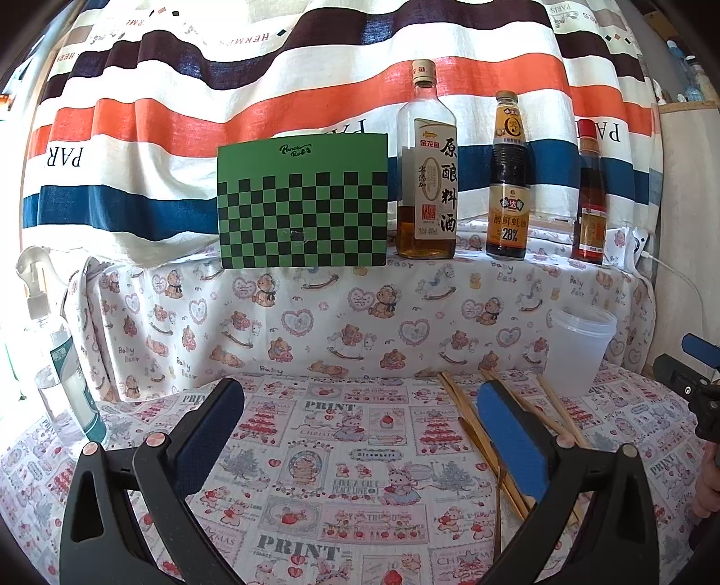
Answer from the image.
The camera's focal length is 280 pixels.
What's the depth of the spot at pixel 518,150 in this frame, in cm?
28.2 centimetres from the camera.
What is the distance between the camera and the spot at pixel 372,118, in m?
Approximately 0.314 metres.
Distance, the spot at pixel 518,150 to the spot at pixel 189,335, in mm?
Straight line: 496 millimetres.
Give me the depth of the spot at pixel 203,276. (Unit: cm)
Close to 29.7 centimetres.
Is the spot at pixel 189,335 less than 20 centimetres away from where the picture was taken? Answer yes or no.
No
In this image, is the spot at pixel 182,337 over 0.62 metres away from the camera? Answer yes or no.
No
